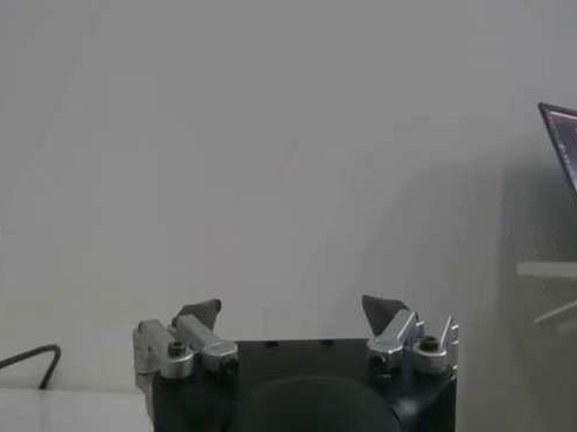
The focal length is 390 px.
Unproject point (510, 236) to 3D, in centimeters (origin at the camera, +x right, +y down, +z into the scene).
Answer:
(35.9, 3.3, 62.8)

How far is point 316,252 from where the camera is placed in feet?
1.844

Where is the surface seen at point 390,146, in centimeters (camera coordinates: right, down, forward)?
(15.7, -10.7, 60.0)

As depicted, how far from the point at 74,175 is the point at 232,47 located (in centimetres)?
28.5

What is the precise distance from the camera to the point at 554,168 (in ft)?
2.163

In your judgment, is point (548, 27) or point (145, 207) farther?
point (548, 27)

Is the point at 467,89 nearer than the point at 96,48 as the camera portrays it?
No

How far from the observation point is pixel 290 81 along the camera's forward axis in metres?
0.578

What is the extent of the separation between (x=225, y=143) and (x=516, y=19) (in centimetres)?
54.6

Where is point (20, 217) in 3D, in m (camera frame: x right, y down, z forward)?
(-0.350, 0.002, 0.496)

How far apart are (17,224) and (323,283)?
418 millimetres

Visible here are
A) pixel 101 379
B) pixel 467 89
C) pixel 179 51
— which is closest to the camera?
pixel 101 379

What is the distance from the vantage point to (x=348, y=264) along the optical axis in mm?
569

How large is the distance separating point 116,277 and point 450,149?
1.748 ft

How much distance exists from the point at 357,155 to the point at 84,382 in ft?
1.603

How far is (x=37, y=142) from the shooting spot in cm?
51.0

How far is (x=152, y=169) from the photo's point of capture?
1.742ft

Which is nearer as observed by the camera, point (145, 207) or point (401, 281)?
point (145, 207)

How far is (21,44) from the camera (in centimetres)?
51.9

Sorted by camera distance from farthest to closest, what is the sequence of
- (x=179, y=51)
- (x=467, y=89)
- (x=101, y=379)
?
(x=467, y=89), (x=179, y=51), (x=101, y=379)

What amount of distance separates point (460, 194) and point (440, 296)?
0.164 m

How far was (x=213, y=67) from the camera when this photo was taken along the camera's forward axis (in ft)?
1.835

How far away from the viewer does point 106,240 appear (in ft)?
1.676
